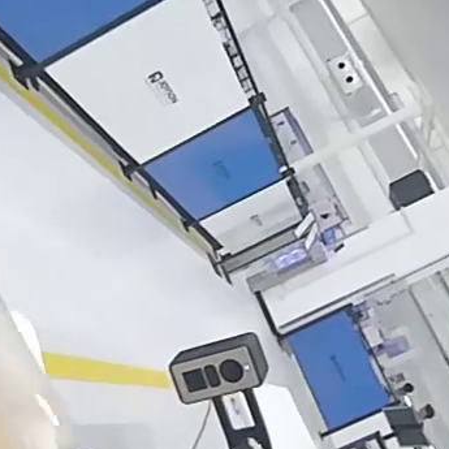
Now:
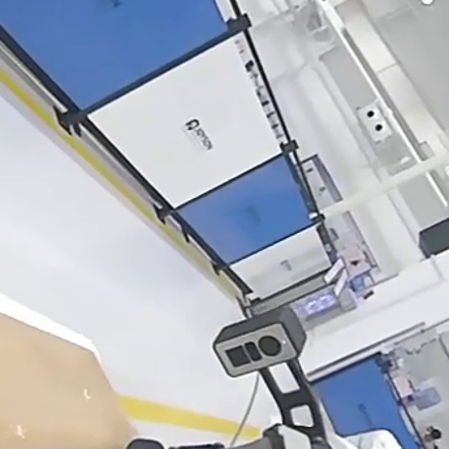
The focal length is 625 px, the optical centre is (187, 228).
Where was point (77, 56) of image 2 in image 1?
[31, 5]
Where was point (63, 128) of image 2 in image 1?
[19, 82]
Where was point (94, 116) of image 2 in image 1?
[52, 69]
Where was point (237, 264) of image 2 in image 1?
[207, 220]
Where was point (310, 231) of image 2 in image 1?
[280, 184]
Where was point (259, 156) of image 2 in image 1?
[227, 110]
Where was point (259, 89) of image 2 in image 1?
[226, 41]
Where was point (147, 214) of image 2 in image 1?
[112, 170]
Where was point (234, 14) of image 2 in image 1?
out of view
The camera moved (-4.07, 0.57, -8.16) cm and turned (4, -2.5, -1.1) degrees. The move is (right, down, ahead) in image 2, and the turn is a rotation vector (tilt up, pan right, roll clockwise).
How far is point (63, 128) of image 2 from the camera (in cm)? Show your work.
Match in image 1: (19, 82)
Lens distortion: small
Corrected for the turn = (19, 82) rotated by (-4, 2.5, 1.1) degrees = (52, 126)
Disparity in x = 52 - 63 = -11 px
Pixels from centre = 52 - 187 = -135 px
Depth = (focal length · move right - pixels from centre · move ahead) / disparity = (625 · (-4.07) - (-135) · (-8.16)) / (-11) = (-2543.75 - 1101.6) / (-11) = -3645.35 / (-11) = 331.4 cm
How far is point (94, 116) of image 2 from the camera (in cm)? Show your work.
Match in image 1: (52, 69)
Lens distortion: small
Corrected for the turn = (52, 69) rotated by (-4, 2.5, 1.1) degrees = (85, 114)
Disparity in x = 85 - 94 = -9 px, too small to triangulate
Depth ≈ 340.0 cm
